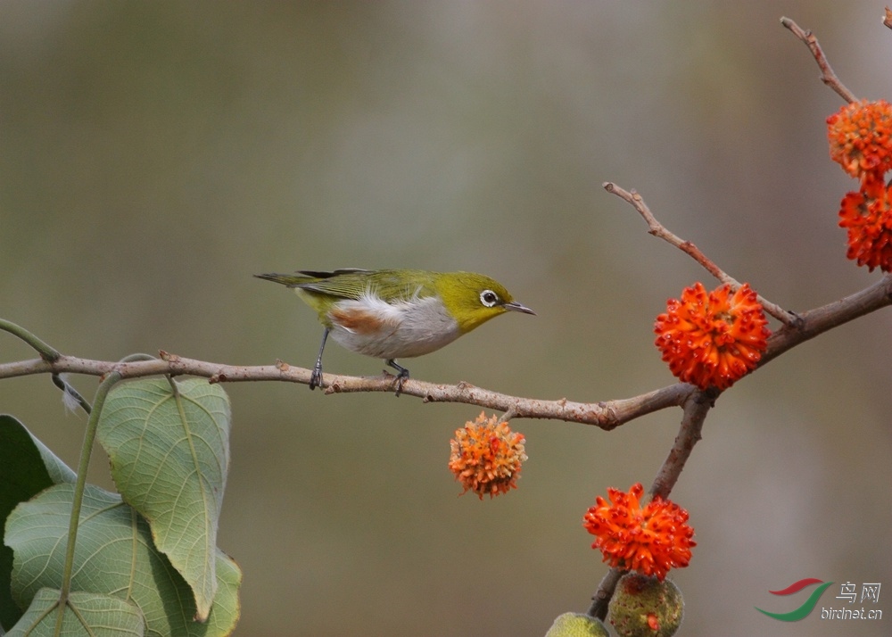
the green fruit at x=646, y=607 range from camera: 45.1 cm
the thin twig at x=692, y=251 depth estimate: 45.4 cm
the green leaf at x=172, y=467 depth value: 51.9 cm
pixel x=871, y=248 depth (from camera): 44.0 cm
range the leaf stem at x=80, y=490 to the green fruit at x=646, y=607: 21.2 cm
